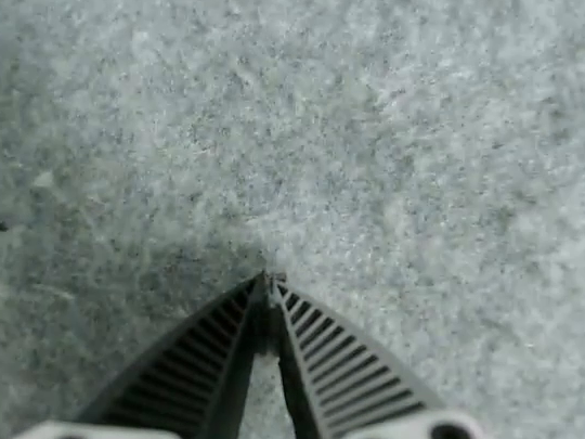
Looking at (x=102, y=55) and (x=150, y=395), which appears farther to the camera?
(x=102, y=55)

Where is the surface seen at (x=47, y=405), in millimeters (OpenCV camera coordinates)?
(-69, 52, 138)

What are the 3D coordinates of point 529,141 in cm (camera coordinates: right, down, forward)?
(6.3, -2.1, 13.0)

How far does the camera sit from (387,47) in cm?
13.5

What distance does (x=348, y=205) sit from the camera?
13.4 centimetres

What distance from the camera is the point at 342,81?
5.34 inches

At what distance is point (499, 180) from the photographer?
0.427 ft

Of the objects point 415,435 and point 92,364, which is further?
point 92,364

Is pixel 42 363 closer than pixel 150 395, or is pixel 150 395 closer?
pixel 150 395

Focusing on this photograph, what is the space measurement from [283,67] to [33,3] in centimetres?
7.8

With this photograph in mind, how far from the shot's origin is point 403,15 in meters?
0.135

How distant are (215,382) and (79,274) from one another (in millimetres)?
67

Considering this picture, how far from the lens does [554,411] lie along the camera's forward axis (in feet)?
0.411

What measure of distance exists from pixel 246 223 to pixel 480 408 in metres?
0.078

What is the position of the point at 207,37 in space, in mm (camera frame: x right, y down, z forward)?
(-24, -52, 140)

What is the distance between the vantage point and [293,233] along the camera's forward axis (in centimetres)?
13.4

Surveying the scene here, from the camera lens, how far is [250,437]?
0.132m

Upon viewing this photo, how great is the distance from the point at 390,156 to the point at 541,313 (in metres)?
0.057

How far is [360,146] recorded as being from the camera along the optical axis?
134 mm

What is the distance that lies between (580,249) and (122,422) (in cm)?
11.5

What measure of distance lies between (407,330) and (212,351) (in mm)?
54
